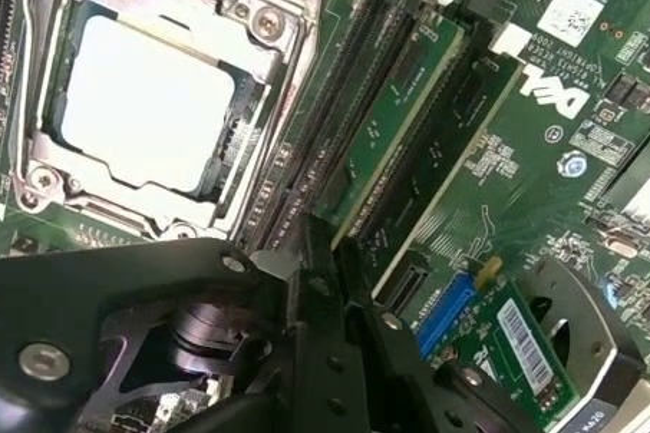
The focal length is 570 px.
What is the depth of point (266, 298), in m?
0.124
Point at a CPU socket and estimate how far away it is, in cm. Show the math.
Pixel: (177, 62)
Endpoints: (43, 60), (288, 113)
Span in pixels = √((288 - 43)² + (113 - 60)²) = 251 px
Physical span ≈ 7.0 cm
Depth = focal length × physical span / span in pixels = 570 × 7.0 / 251 = 15.9 cm
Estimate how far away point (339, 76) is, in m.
0.158
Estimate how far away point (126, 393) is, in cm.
10.2
